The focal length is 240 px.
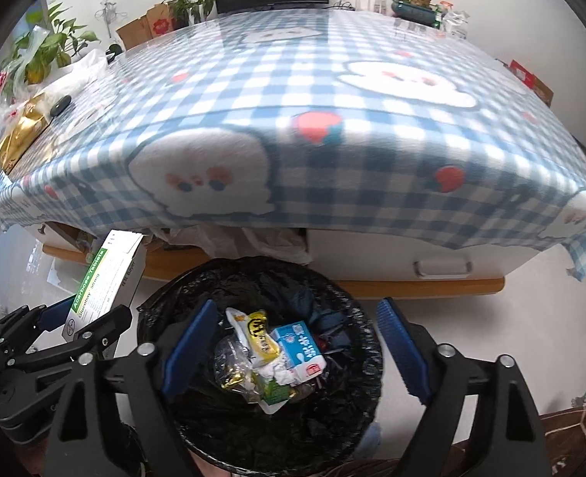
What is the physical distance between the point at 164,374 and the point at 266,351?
34.0 cm

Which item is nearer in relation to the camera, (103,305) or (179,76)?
(103,305)

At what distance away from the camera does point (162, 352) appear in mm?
69

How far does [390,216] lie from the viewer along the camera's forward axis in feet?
0.49

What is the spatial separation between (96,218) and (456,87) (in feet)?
1.20

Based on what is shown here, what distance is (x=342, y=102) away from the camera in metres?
0.12

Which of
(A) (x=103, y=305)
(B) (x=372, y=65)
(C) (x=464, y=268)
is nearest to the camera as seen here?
(A) (x=103, y=305)

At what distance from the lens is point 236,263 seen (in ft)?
0.95

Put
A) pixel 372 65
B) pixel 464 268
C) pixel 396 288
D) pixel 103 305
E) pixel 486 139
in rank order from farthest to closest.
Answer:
pixel 396 288
pixel 464 268
pixel 372 65
pixel 103 305
pixel 486 139

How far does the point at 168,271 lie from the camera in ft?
1.32

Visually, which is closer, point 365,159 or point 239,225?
point 365,159

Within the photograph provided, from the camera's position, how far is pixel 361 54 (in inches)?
6.52

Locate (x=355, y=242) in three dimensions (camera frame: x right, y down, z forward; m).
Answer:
(0.070, 0.005, 0.262)

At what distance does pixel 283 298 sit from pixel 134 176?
277mm

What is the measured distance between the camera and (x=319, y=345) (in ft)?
1.32

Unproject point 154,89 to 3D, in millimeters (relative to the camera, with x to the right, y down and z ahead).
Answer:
(-128, -136, 159)

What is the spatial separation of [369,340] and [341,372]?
9.5 cm

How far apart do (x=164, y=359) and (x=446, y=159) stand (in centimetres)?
15.6

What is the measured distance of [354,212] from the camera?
15.1 centimetres

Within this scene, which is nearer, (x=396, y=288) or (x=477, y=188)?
(x=477, y=188)

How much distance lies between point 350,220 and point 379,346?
0.16m

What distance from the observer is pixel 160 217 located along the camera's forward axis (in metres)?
0.18

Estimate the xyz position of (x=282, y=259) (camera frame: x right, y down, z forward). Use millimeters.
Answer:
(-13, 27, 298)
